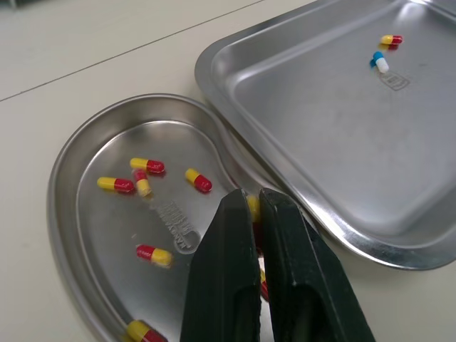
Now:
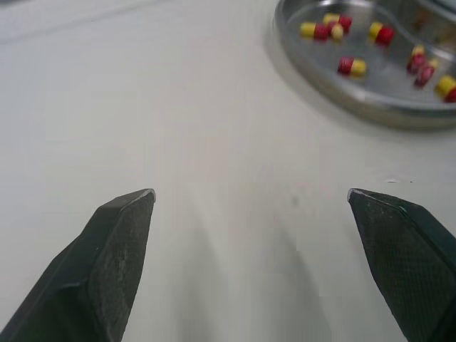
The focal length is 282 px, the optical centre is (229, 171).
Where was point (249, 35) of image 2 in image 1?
[36, 187]
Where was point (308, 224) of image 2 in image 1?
out of view
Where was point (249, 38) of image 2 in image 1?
[35, 194]
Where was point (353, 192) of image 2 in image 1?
on the gripper
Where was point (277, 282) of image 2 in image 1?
out of view
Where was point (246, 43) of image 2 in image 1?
[30, 203]
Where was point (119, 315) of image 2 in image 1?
on the gripper
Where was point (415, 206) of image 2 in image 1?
on the gripper
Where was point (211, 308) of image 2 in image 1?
out of view
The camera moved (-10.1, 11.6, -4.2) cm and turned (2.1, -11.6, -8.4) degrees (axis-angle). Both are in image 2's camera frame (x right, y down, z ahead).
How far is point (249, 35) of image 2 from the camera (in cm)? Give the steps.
Same point in image 1: (36, 187)
Lens distortion: small
With the camera's turn undone = (36, 187) rotated by (-2.1, 11.6, 8.4) degrees = (109, 174)
Disparity in x = 109 - 249 = -140 px
Pixels from centre = 109 - 229 = -120 px
Depth = (focal length · move right - pixels from centre · move ahead) / disparity = (282 · (-10.1) - (-120) · (-4.2)) / (-140) = (-2848.2 - 504) / (-140) = -3352.2 / (-140) = 23.9 cm
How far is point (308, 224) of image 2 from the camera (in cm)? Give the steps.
Same point in image 1: out of view, so can't triangulate
Depth by eye ≈ 13.8 cm
